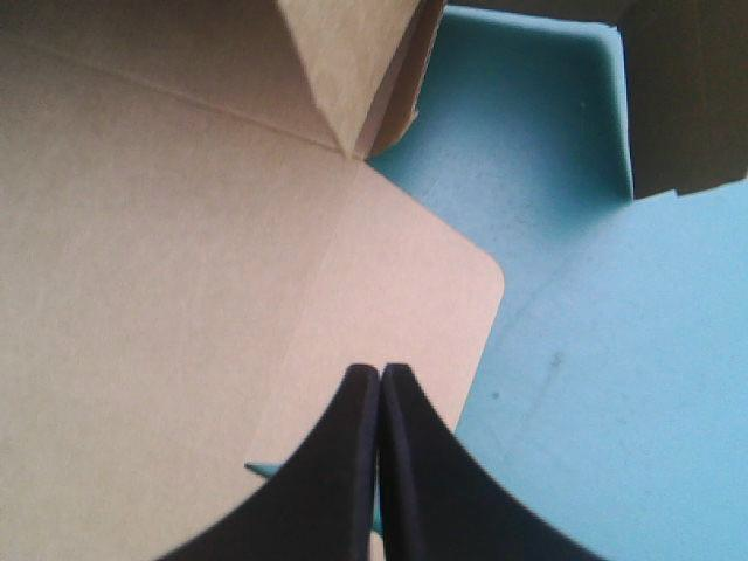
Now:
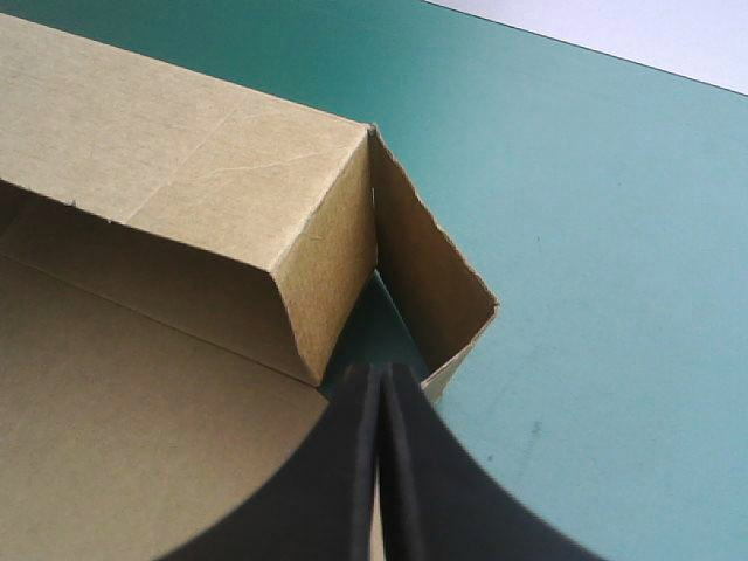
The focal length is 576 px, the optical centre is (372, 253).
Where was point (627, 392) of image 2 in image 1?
[679, 312]
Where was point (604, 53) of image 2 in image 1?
out of view
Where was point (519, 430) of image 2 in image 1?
[534, 362]
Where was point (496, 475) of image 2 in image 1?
[502, 415]
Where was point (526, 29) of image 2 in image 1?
out of view
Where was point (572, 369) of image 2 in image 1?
[610, 284]
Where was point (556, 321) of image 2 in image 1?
[597, 219]
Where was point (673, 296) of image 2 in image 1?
out of view
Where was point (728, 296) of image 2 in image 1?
out of view
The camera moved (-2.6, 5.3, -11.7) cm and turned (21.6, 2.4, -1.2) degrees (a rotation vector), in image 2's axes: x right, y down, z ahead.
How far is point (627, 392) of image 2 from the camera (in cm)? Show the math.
In image 1: (679, 312)
Lens distortion: small
With the camera's turn undone = (679, 312) rotated by (-21.6, -2.4, 1.2) degrees = (680, 555)
Disparity in y = 555 − 392 = 163 px
Pixels from centre = 555 − 253 = 302 px
Depth = (focal length × move down − pixels from centre × move ahead) / disparity = (576 × 5.3 − 302 × (-11.7)) / 163 = (3052.8 − (-3533.4)) / 163 = 6586.2 / 163 = 40.4 cm
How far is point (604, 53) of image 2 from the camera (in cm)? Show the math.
In image 1: out of view, so can't triangulate
Estimated depth ≈ 53.8 cm
